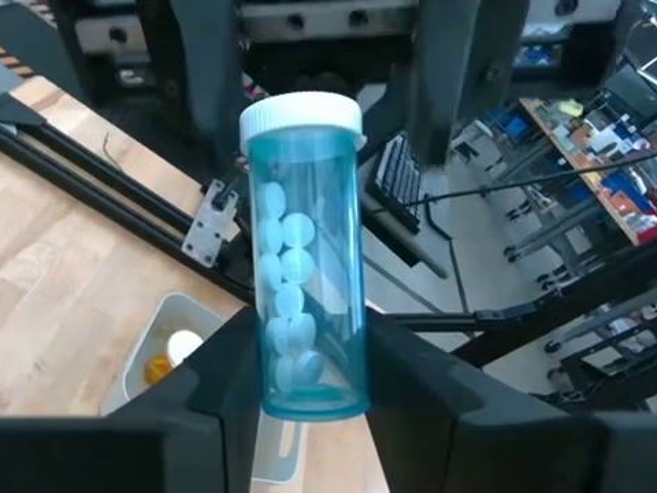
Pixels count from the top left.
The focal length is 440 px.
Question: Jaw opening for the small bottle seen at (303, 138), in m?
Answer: ~0.021 m.

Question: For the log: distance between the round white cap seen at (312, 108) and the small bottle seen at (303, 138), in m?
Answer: ~0.006 m.

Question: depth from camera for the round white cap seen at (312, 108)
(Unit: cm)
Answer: ~8.7 cm.

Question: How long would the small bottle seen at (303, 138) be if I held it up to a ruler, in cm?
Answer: ~6.4 cm.

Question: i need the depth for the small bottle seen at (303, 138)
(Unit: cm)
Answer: ~8.9 cm.

